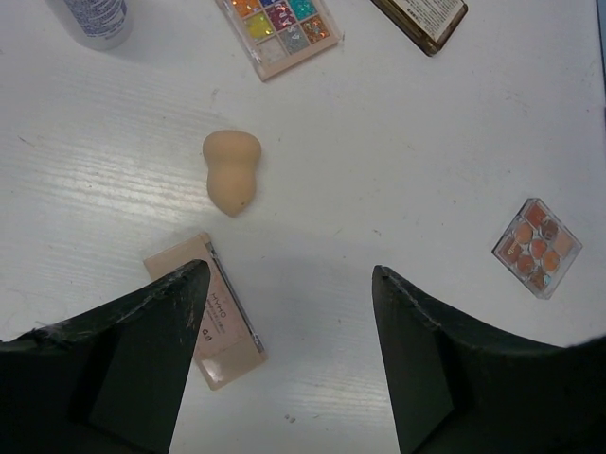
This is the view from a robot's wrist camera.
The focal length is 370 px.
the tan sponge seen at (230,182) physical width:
32 mm.
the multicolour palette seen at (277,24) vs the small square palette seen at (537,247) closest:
The multicolour palette.
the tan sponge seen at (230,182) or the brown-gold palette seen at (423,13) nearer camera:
The tan sponge.
